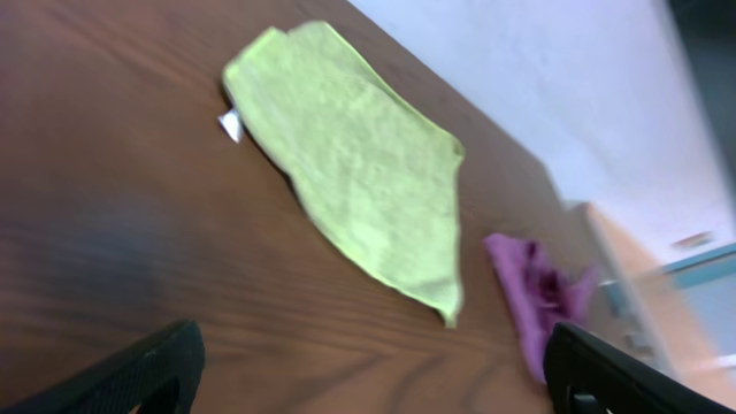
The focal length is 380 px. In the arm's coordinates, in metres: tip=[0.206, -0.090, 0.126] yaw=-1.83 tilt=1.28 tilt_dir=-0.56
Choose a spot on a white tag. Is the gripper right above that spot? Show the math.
White tag: at (231, 122)
Going straight down, the gripper lands: below the image
Offset right in the image ≈ -0.019 m
Offset up in the image ≈ 0.196 m
Image right, in the arm's axes = (cos(yaw), sin(yaw)) = (cos(-1.83), sin(-1.83)) = (-0.256, -0.967)
Image up, in the arm's axes = (-sin(yaw), cos(yaw)) = (0.967, -0.256)
Move = offset right · image right + offset up · image up = -0.019 · (-0.256, -0.967) + 0.196 · (0.967, -0.256) = (0.194, -0.032) m
New position = tip + move = (0.206, -0.090) + (0.194, -0.032) = (0.400, -0.122) m
Length of the move = √(0.194² + (-0.032)²) = 0.197 m
Lined up (within 0.02 m)? 0.197 ≥ 0.02, so no
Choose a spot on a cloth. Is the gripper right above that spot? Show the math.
Cloth: at (369, 160)
Going straight down, the gripper lands: below the image
Offset right in the image ≈ 0.128 m
Offset up in the image ≈ 0.267 m
Image right, in the arm's axes = (cos(yaw), sin(yaw)) = (cos(-1.83), sin(-1.83)) = (-0.256, -0.967)
Image up, in the arm's axes = (-sin(yaw), cos(yaw)) = (0.967, -0.256)
Move = offset right · image right + offset up · image up = 0.128 · (-0.256, -0.967) + 0.267 · (0.967, -0.256) = (0.225, -0.192) m
New position = tip + move = (0.206, -0.090) + (0.225, -0.192) = (0.431, -0.282) m
Length of the move = √(0.225² + (-0.192)²) = 0.296 m
Lined up (within 0.02 m)? 0.296 ≥ 0.02, so no
